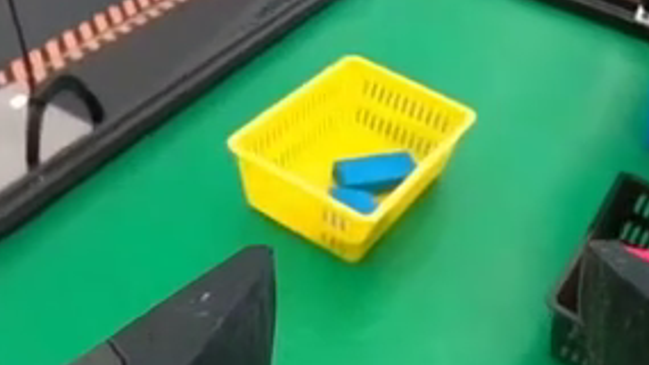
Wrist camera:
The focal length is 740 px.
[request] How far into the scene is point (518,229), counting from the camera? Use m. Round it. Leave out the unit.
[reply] 0.52
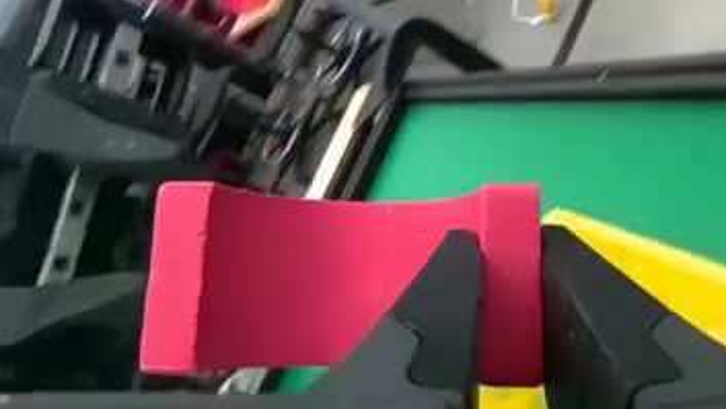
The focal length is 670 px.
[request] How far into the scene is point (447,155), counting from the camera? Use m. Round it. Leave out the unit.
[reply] 0.57
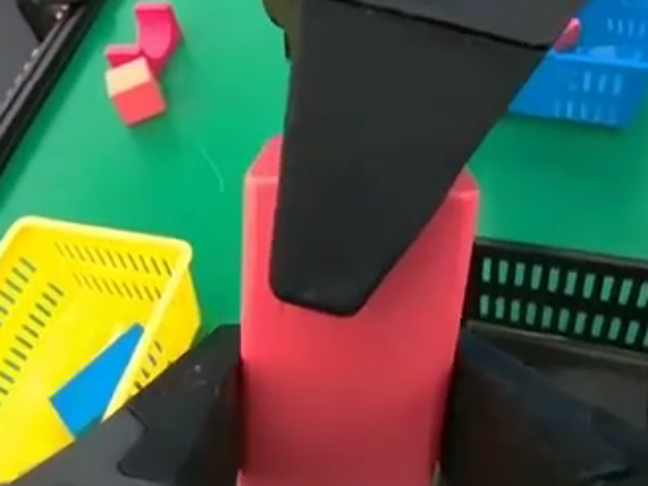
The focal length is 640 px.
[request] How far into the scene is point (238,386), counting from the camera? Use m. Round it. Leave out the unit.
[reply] 0.09
